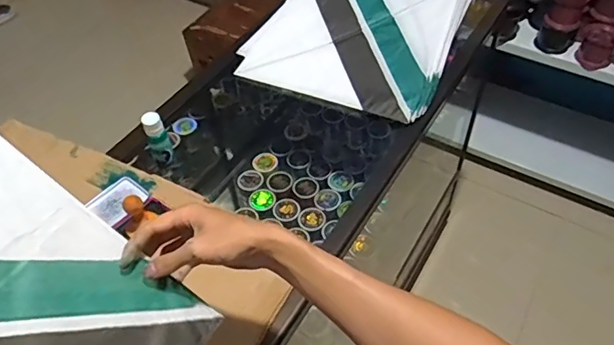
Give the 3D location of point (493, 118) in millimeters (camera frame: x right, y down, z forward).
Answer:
(771, -222, 2084)

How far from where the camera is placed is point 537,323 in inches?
85.96

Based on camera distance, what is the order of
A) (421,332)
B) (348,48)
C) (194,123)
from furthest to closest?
1. (194,123)
2. (348,48)
3. (421,332)

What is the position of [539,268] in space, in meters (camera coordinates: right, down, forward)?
(0.963, 0.396, 2.081)

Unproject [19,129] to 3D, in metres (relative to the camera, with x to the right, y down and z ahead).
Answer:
(-0.501, -0.074, 0.901)

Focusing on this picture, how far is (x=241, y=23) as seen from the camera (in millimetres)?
2049

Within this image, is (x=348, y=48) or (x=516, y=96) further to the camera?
(x=516, y=96)

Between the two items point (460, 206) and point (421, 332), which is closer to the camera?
point (421, 332)

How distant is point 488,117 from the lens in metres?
2.08

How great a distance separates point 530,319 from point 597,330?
0.26 m

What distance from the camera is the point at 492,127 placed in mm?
2067

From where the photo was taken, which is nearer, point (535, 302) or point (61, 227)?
point (61, 227)

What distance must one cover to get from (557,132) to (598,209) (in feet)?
1.20

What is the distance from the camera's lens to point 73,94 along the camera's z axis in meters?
2.69

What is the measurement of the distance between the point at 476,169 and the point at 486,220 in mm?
231

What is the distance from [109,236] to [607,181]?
1.94m

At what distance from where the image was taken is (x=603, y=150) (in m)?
2.01

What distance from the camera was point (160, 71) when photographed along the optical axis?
258.8cm

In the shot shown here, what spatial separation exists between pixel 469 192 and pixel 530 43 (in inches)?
27.29

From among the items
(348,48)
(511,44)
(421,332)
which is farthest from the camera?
(511,44)

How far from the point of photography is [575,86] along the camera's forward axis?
172.8cm

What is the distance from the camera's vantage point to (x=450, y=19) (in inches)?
38.20

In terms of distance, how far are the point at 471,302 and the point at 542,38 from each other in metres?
1.24
